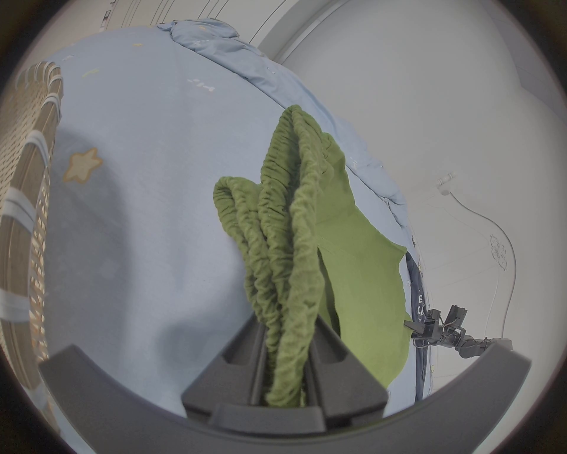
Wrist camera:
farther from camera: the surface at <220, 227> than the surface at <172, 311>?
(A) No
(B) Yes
(B) Yes
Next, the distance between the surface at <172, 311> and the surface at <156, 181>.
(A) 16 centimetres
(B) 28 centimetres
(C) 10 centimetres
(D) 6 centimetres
(C) 10 centimetres
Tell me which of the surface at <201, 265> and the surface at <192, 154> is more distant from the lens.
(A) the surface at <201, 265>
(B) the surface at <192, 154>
(B) the surface at <192, 154>
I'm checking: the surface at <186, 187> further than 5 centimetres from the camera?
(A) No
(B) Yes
(B) Yes
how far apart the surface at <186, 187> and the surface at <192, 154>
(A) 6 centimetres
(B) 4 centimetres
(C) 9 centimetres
(B) 4 centimetres
